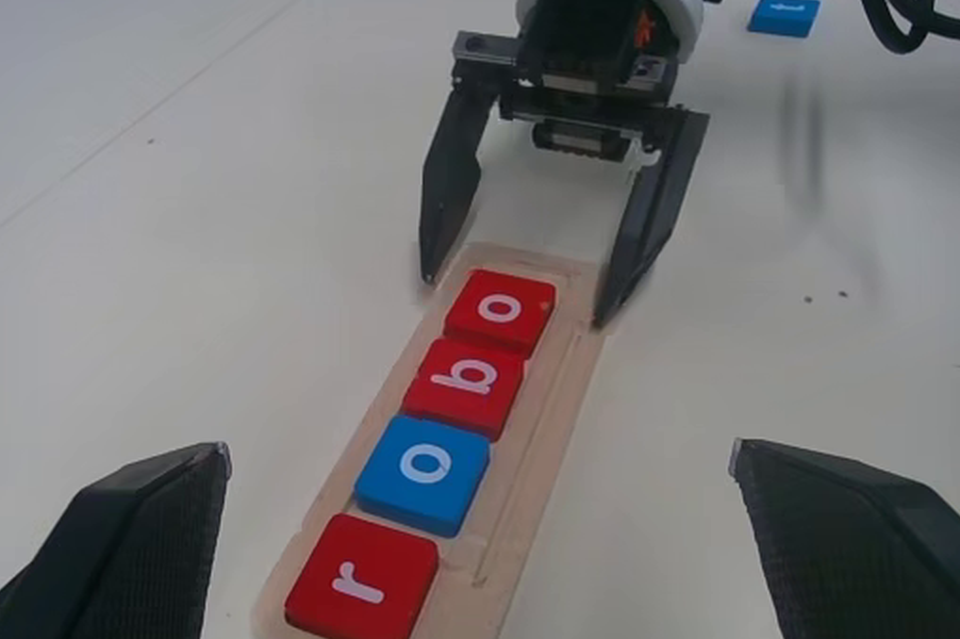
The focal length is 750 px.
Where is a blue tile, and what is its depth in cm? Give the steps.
Position in the image: (783, 14)
Edge pixels: (752, 13), (816, 19)
Apparent span = √((816 − 752)² + (19 − 13)²) = 64 px
Actual span ≈ 3.2 cm
Depth = focal length × actual span ÷ apparent span = 750 × 3.2 ÷ 64 = 37.5 cm
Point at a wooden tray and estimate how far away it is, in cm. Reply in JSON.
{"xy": [544, 425], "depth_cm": 22.2}
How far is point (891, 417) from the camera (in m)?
0.219
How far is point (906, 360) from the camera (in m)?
0.233
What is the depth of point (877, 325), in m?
0.245
